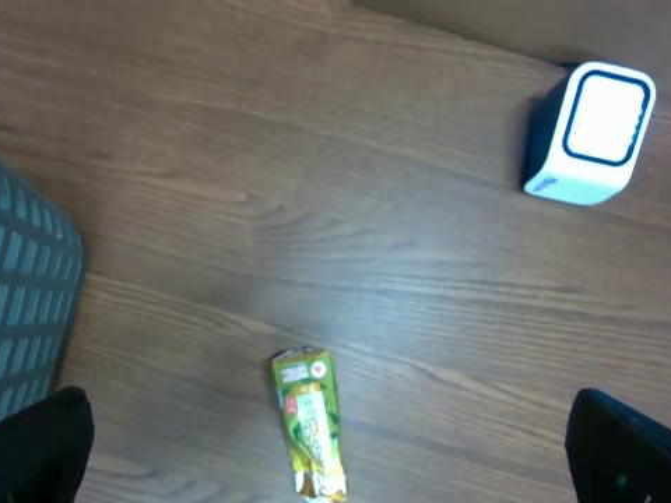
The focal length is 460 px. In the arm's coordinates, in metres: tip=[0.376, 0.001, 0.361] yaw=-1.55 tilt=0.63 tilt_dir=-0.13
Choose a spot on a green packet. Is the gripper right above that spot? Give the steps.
Green packet: at (299, 365)
Where the gripper would land: (281, 348)
Offset right in the image ≈ 0.016 m
Offset up in the image ≈ -0.013 m
Image right, in the arm's axes = (cos(yaw), sin(yaw)) = (cos(-1.55), sin(-1.55)) = (0.021, -1.000)
Image up, in the arm's axes = (-sin(yaw), cos(yaw)) = (1.000, 0.021)
Move = offset right * image right + offset up * image up = 0.016 * (0.021, -1.000) + (-0.013) * (1.000, 0.021) = (-0.013, -0.016) m
New position = tip + move = (0.376, 0.001) + (-0.013, -0.016) = (0.363, -0.015) m
Distance to move = sqrt((-0.013)^2 + (-0.016)^2) = 0.021 m
Lined up (within 0.02 m)? 0.021 >= 0.02, so no
